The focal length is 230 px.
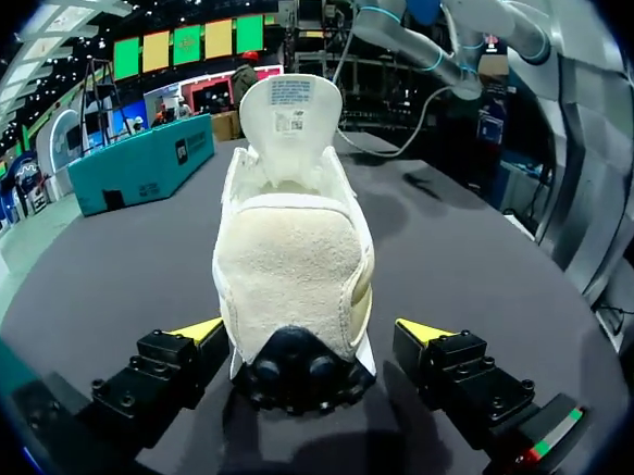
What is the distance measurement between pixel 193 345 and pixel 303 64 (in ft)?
8.284

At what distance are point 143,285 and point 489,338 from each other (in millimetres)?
339

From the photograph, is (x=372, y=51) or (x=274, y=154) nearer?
(x=274, y=154)

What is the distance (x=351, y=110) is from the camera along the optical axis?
2196 millimetres

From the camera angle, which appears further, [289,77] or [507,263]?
[507,263]

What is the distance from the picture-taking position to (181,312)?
0.171 metres

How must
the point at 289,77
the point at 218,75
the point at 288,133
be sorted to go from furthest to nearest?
the point at 218,75 > the point at 288,133 > the point at 289,77

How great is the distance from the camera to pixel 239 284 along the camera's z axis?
73mm

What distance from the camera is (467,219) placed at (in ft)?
0.970

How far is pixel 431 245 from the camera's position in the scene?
0.246m

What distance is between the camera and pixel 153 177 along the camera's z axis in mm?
352

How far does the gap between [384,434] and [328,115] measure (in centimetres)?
22.4

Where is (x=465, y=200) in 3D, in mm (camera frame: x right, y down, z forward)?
(270, -68, 352)

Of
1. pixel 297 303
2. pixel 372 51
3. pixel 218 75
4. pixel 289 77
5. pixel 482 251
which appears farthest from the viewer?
pixel 218 75

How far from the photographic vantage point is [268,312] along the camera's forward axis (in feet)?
0.240

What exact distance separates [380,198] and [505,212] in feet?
3.162

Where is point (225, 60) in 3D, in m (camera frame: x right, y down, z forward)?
(-1.981, -3.807, 3.559)

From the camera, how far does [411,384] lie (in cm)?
12.1

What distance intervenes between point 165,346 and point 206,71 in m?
5.639

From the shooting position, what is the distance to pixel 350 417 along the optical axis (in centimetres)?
10.6

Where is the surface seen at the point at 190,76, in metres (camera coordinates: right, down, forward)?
(-2.816, -3.574, 3.597)

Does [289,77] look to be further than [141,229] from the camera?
No

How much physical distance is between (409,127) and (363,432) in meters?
2.813
